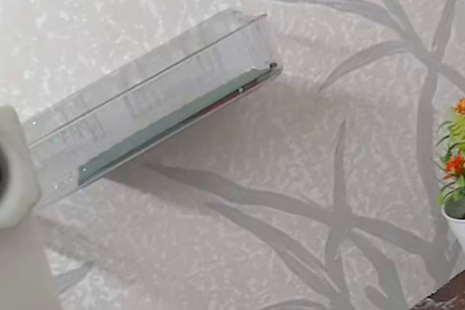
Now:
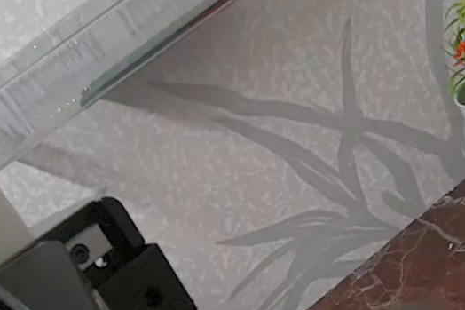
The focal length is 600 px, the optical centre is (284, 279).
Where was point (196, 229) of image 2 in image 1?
[179, 309]
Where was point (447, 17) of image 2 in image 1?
[438, 131]
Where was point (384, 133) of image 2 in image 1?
[371, 231]
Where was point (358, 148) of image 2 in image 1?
[345, 243]
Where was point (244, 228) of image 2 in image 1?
out of view
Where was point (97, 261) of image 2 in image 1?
moved
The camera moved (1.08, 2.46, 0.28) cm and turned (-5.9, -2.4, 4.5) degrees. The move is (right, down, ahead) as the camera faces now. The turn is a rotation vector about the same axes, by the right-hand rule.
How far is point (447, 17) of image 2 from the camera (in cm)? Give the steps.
Same point in image 1: (438, 131)
Lens distortion: small, but non-square pixels can throw off triangulation
Depth: about 75.8 cm
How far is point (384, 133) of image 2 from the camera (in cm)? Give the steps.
Same point in image 1: (371, 231)
Lens distortion: small, but non-square pixels can throw off triangulation
Depth: about 78.1 cm
